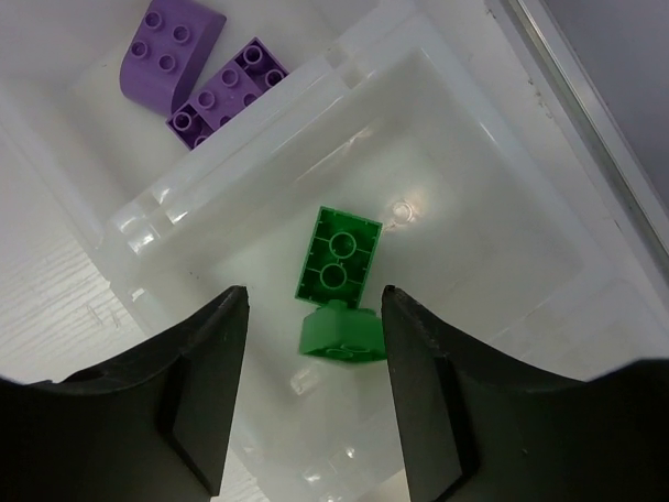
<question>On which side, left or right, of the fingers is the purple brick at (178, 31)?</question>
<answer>Left</answer>
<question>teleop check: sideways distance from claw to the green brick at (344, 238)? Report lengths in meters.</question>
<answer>0.015 m right</answer>
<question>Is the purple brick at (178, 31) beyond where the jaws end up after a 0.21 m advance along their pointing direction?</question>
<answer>No</answer>
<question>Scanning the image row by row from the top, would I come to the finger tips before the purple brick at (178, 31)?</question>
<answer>No</answer>
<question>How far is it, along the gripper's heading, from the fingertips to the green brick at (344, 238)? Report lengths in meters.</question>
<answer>Approximately 0.057 m</answer>
